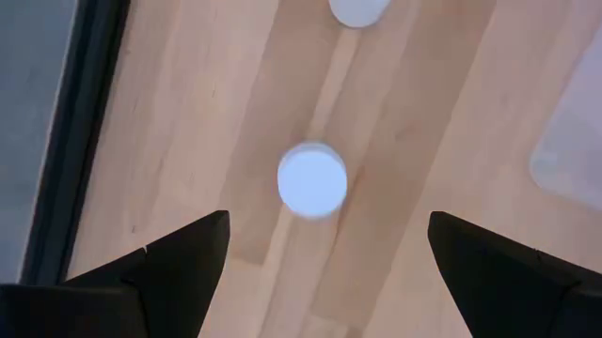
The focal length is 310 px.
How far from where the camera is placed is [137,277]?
2.47 inches

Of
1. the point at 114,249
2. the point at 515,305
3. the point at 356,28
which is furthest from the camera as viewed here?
the point at 114,249

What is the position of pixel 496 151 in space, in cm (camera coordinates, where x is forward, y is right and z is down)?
(21.9, 14.0, -1.5)

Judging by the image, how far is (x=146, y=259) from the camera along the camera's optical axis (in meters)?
0.07

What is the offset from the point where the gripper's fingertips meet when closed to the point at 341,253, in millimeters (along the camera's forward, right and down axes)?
(124, 19, 44)

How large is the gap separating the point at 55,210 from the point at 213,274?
22.1 cm

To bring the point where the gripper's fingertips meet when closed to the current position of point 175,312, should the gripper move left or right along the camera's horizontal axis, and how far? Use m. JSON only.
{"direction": "left", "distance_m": 0.037}

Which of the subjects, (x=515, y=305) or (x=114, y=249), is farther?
(x=114, y=249)

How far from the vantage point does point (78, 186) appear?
0.23m

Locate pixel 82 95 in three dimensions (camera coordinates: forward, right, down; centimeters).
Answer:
(21.4, -15.8, -5.4)

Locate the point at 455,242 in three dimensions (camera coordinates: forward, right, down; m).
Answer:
(0.087, 0.044, 0.021)

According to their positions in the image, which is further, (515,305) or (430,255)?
(430,255)

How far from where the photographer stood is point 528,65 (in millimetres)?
211

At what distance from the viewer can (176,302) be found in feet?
0.21

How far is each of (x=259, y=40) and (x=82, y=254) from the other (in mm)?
219

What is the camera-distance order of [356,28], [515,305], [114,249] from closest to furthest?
[515,305] < [356,28] < [114,249]

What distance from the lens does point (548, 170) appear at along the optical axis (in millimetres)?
219

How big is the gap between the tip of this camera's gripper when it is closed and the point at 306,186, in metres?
0.05

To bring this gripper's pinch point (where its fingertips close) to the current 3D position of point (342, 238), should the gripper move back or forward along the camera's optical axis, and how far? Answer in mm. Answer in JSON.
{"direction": "forward", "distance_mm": 123}

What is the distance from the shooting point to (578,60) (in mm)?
210

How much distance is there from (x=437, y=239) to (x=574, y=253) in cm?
20.7

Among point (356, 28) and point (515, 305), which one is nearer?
point (515, 305)

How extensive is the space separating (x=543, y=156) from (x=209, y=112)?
246 millimetres

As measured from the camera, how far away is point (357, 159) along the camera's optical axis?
22.4 centimetres

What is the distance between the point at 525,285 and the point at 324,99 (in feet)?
0.58

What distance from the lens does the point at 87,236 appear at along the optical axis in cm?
24.0
